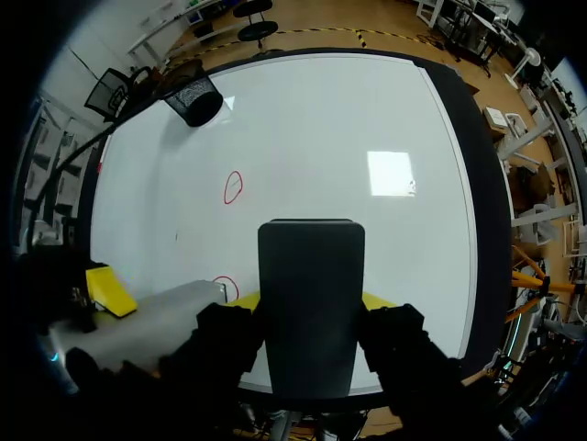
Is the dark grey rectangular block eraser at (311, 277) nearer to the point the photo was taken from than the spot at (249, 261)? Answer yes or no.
Yes.

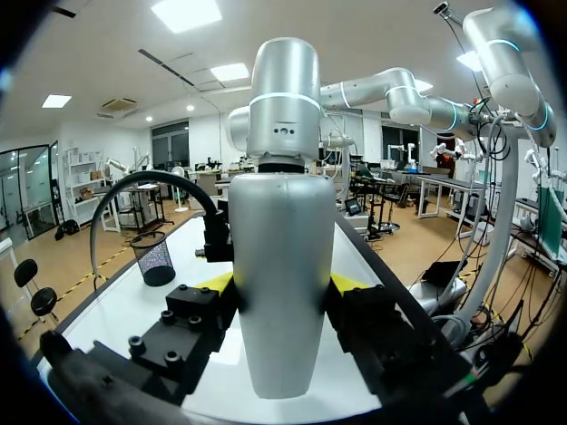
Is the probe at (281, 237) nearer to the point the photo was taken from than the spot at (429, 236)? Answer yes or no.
Yes.

